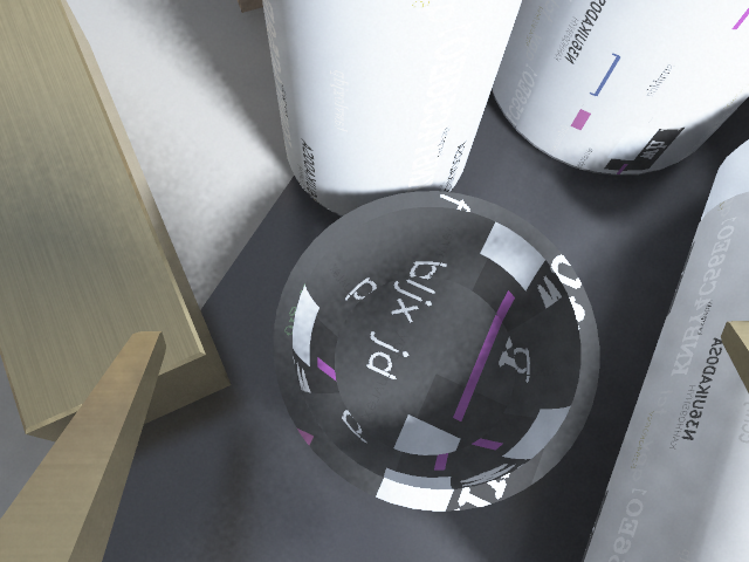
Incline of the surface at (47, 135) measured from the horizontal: 0 deg
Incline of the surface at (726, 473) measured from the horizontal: 43 deg
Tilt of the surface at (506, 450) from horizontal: 66 deg
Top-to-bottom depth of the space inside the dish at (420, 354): 25 millimeters
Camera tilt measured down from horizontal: 71 deg
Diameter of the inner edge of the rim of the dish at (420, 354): 66 millimeters
